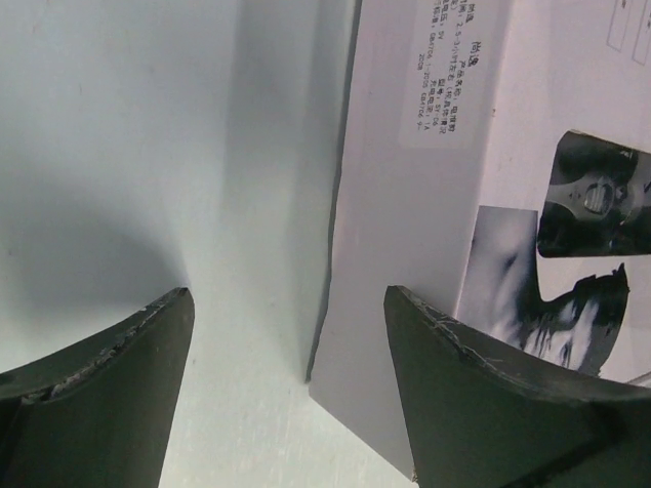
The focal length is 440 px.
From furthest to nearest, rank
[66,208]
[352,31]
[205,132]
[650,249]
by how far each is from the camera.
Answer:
[650,249]
[352,31]
[205,132]
[66,208]

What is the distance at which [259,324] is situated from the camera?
0.558ft

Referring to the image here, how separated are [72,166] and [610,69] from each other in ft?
0.583

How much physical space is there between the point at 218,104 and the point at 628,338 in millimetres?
223

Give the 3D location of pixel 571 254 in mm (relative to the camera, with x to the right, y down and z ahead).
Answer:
(91, 4, 171)

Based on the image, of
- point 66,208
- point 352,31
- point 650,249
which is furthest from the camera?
point 650,249

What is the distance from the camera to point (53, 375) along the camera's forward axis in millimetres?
73

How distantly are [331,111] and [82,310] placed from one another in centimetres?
11.2

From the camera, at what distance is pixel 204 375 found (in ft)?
0.524

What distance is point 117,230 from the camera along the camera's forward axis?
13.1 centimetres

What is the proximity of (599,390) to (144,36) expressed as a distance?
136 millimetres

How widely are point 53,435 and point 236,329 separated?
0.335ft

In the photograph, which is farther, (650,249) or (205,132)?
(650,249)

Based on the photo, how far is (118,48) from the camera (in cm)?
12.1

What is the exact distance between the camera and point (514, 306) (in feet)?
0.500

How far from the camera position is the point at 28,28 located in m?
0.107

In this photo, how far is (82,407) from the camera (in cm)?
7.1

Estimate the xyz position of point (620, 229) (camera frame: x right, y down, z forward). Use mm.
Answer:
(124, -6, 196)

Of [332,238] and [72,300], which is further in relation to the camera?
[332,238]

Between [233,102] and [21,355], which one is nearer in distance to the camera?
[21,355]

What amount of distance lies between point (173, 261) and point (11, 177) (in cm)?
5.2

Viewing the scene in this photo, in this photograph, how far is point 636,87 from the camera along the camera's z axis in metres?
0.174

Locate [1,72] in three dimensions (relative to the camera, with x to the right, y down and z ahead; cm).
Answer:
(-8.3, -4.4, 10.5)
